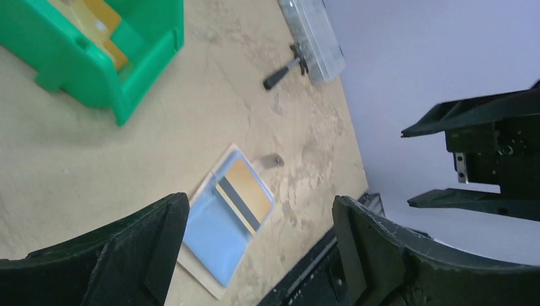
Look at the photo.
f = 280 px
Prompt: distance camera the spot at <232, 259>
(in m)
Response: approx. 0.320 meters

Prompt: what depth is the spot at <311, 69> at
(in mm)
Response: approx. 580 millimeters

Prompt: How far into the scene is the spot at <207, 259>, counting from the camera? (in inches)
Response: approx. 11.5 inches

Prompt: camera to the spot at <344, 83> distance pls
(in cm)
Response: approx. 80.3 centimeters

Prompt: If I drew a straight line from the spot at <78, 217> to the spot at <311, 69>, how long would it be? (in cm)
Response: approx. 49.1 centimeters

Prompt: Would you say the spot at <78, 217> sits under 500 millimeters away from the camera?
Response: yep

